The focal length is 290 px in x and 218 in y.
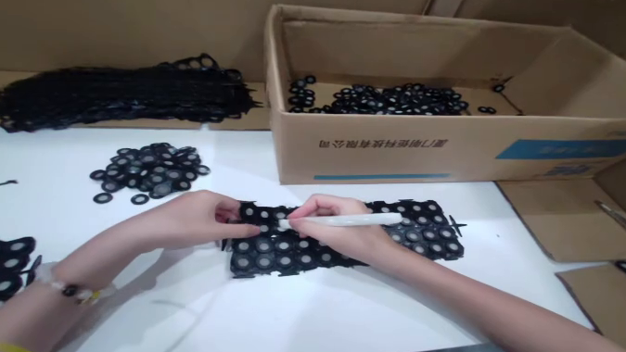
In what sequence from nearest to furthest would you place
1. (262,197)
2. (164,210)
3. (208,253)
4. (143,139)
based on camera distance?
(164,210), (208,253), (262,197), (143,139)

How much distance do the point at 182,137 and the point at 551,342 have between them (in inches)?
20.08

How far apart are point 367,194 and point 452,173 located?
0.396 feet

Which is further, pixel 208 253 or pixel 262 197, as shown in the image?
pixel 262 197

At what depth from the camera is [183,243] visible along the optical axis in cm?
24.4

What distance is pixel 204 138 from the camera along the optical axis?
44.1 centimetres

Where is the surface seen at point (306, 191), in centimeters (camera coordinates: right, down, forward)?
(-0.8, 2.8, 39.1)

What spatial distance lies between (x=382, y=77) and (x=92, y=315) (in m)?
0.591

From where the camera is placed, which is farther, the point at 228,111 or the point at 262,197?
the point at 228,111

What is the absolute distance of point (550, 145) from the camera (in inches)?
13.33

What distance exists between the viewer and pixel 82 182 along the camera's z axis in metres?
0.358

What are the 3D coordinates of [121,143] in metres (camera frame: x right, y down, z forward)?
(-0.263, -0.057, 0.412)

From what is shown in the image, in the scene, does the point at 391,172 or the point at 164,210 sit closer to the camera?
the point at 164,210

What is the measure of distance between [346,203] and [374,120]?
0.112 m

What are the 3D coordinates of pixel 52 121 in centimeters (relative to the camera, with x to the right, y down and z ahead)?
(-35.7, -9.8, 41.9)

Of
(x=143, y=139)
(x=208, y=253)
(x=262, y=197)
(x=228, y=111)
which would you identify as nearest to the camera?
(x=208, y=253)

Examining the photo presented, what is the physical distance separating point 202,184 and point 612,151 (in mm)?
531

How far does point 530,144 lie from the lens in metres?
0.333

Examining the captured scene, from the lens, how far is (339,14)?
43.5 cm

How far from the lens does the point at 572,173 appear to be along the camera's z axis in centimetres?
41.6

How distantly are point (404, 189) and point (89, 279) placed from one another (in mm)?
358

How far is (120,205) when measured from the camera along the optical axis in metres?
0.343

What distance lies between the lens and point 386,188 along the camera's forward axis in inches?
15.76
